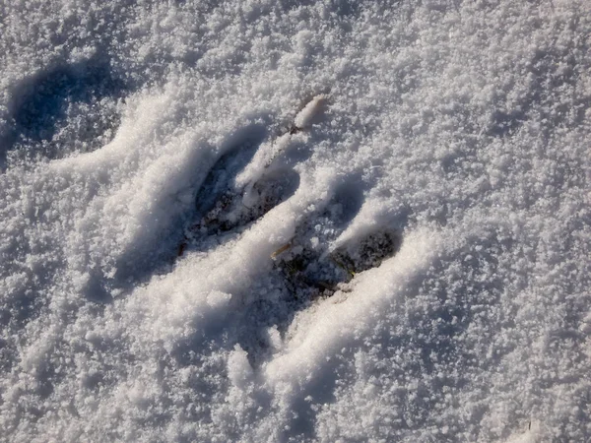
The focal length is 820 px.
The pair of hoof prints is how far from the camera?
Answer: approx. 15 inches
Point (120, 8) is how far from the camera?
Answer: approx. 16 inches
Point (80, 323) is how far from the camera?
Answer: approx. 15 inches
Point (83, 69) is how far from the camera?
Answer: approx. 16 inches
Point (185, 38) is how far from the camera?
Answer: approx. 15 inches
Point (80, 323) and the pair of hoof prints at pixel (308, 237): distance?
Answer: approx. 4 inches
